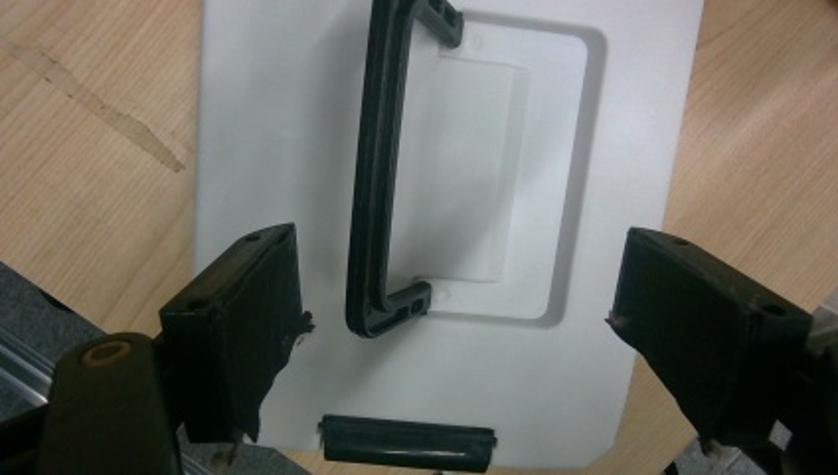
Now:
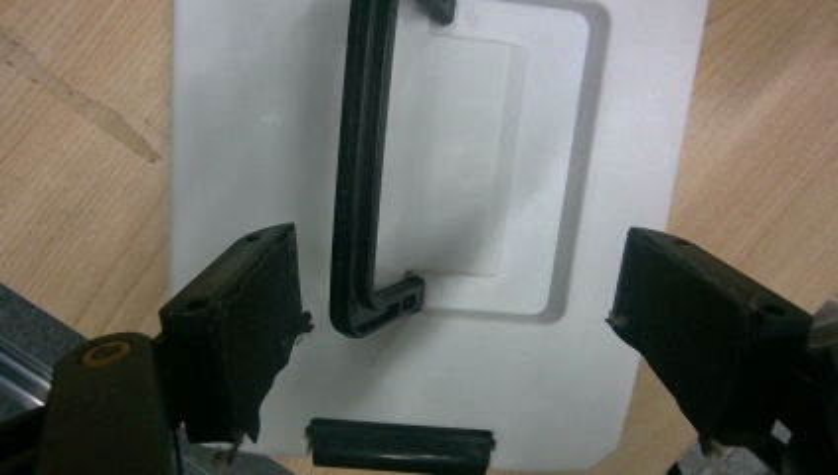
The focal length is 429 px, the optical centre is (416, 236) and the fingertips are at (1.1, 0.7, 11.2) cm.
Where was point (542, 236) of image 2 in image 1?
[543, 244]
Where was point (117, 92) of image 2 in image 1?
[146, 106]
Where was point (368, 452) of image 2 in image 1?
[377, 448]
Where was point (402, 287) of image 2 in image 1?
[411, 292]
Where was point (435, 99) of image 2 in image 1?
[443, 117]
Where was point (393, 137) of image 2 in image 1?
[405, 151]
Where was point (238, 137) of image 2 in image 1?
[259, 149]
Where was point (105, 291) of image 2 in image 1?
[130, 293]
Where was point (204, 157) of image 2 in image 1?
[227, 168]
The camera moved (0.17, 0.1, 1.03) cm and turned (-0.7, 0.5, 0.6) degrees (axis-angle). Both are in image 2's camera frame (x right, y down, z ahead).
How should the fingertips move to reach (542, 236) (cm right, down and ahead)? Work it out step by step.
In image 1: (543, 244)
Lens distortion: small
Without the rotation = (543, 244) rotated by (0.7, -0.5, -0.6) degrees = (539, 237)
Disparity in x = 539 - 542 = -3 px, too small to triangulate
Estimated depth ≈ 15.8 cm
Right of the camera = (x - centre x) × depth / focal length = (542 - 416) × 15.8 / 429 = 4.6 cm
Down from the camera = (y - centre y) × depth / focal length = (236 - 236) × 15.8 / 429 = 0.0 cm
From the fingertips = (right, down, depth) - fingertips = (4.6, 0.0, 15.8) - (1.1, 0.7, 11.2) = (3.5, -0.7, 4.6) cm
Would the fingertips close on that exact spot? no
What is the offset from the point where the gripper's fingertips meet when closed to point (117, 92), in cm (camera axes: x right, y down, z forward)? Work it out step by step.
In image 1: (146, 106)
Lens distortion: small
Without the rotation = (146, 106) rotated by (0.7, -0.5, -0.6) degrees = (138, 102)
Disparity in x = 138 - 117 = 21 px
Pixels from centre = 138 - 416 = -278 px
Depth = (focal length × move right - pixels from centre × move ahead) / disparity = (429 × 0.17 - (-278) × 1.03) / 21 = (72.93 - (-286.34)) / 21 = 359.27 / 21 = 17.1 cm
Right of the camera ≈ -12.1 cm
Down from the camera ≈ -5.8 cm
From the fingertips = (right, down, depth) - fingertips = (-12.1, -5.8, 17.1) - (1.1, 0.7, 11.2) = (-13.2, -6.5, 5.9) cm
Would the fingertips close on that exact spot? no
